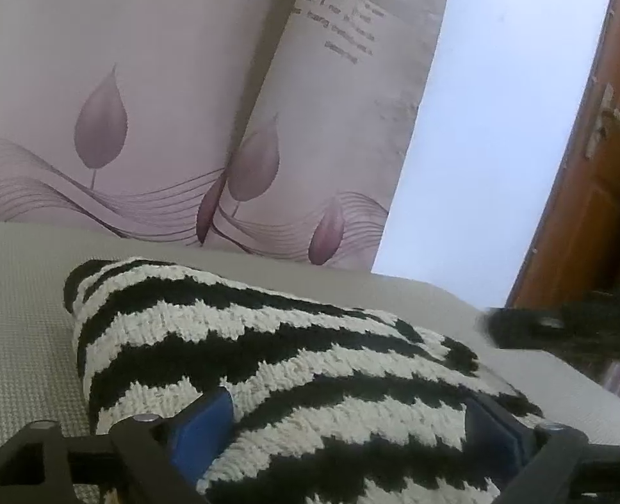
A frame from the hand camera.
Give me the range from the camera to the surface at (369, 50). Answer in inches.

20

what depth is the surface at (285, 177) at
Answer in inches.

20

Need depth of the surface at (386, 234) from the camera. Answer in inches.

26

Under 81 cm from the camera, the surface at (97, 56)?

yes

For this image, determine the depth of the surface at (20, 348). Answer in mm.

227

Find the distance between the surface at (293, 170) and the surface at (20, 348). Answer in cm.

35

